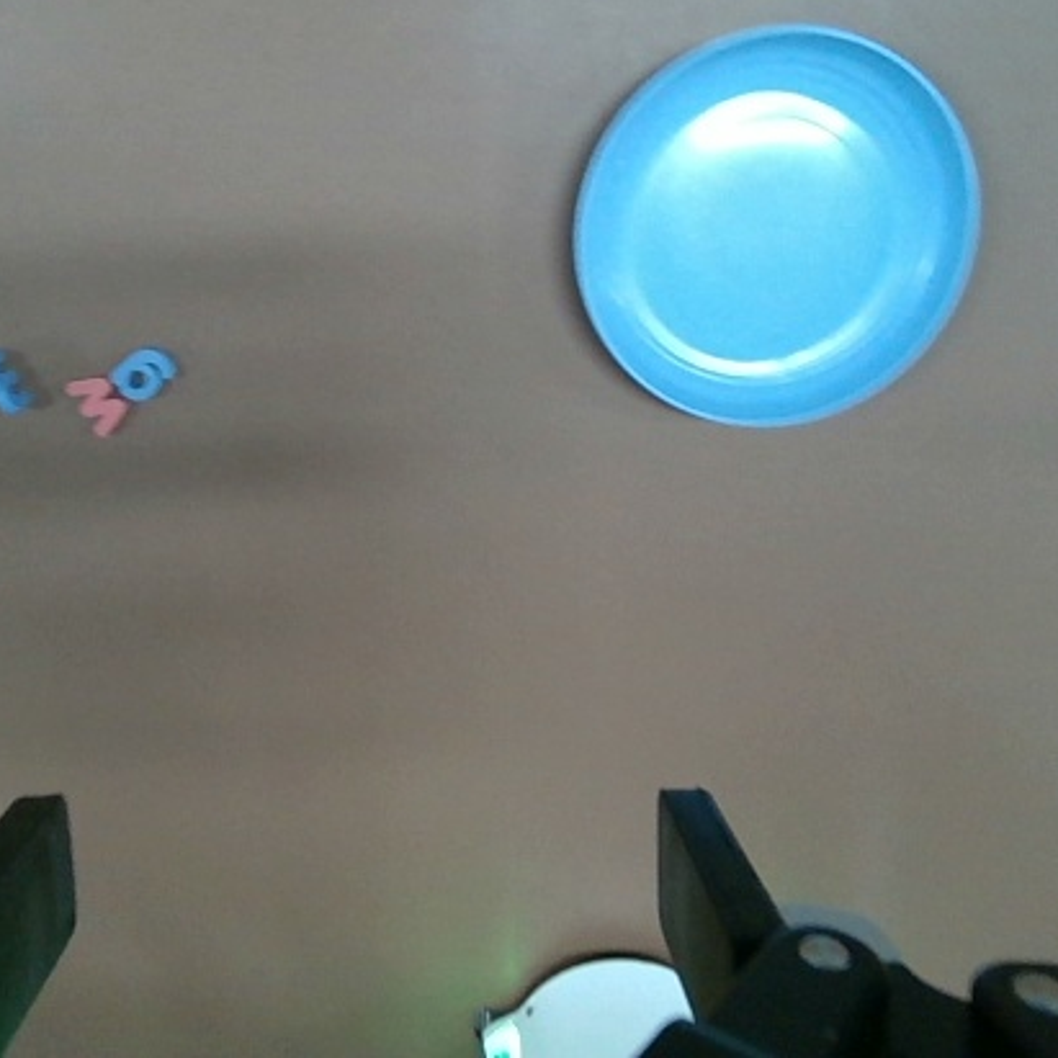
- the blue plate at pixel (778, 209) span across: 20 centimetres.
